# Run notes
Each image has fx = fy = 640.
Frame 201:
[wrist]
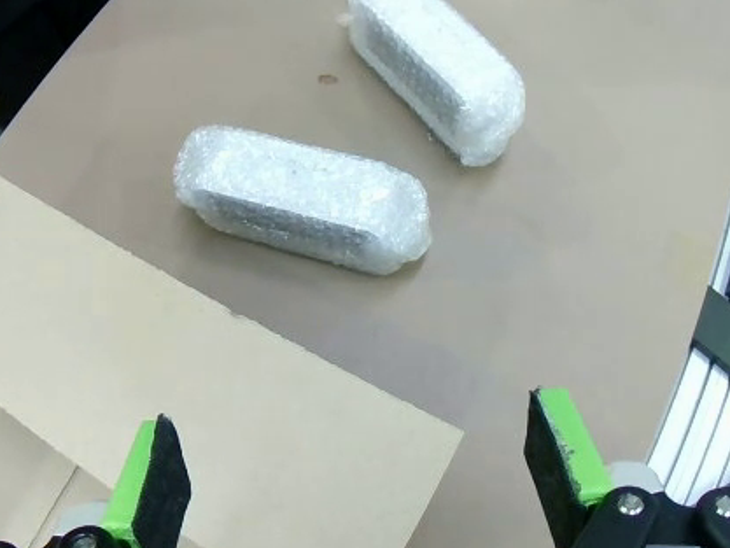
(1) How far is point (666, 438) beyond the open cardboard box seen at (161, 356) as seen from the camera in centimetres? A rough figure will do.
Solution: 23 cm
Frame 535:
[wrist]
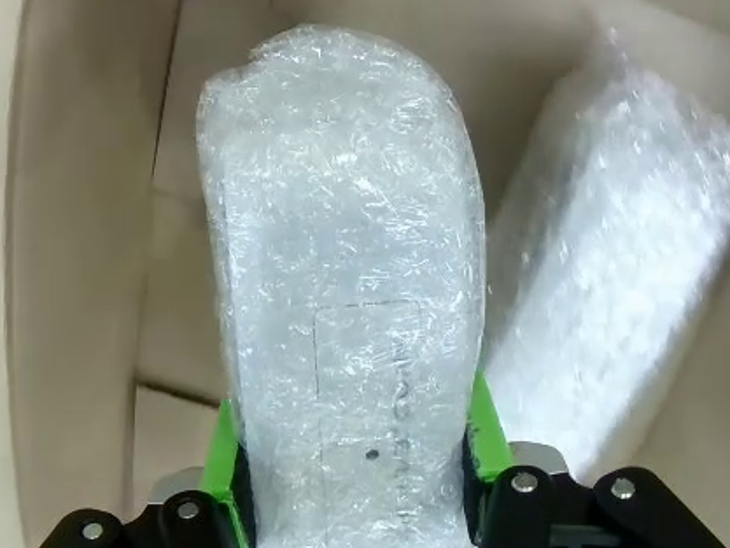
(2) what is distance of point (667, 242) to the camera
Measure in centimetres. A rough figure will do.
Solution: 16 cm
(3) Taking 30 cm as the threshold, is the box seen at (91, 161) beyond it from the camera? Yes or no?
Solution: no
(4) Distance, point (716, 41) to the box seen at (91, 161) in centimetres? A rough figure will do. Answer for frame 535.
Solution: 24 cm
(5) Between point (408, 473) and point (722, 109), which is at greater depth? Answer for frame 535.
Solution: point (722, 109)
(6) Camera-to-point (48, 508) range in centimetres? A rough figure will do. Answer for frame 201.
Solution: 41 cm
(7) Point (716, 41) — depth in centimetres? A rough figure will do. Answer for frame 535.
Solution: 21 cm
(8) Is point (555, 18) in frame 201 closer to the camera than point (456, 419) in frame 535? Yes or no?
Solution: no
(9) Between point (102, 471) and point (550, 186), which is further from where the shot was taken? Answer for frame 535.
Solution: point (102, 471)
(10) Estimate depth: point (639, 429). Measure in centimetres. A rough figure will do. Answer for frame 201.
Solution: 43 cm
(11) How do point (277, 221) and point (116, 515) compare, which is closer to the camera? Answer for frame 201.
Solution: point (116, 515)
